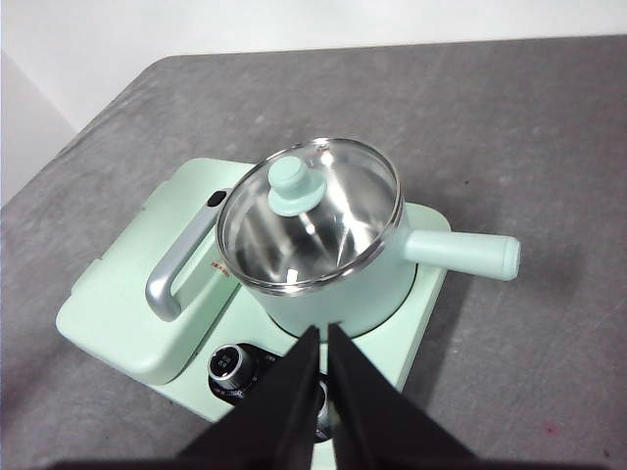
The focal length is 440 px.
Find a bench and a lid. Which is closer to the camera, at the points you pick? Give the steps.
Bench: pixel (550, 147), depth ≈ 51.0 cm
Lid: pixel (312, 211), depth ≈ 34.1 cm
Depths: 34.1 < 51.0
Closer: lid
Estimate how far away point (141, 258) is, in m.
0.47
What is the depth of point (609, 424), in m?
0.33
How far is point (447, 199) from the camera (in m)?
0.51
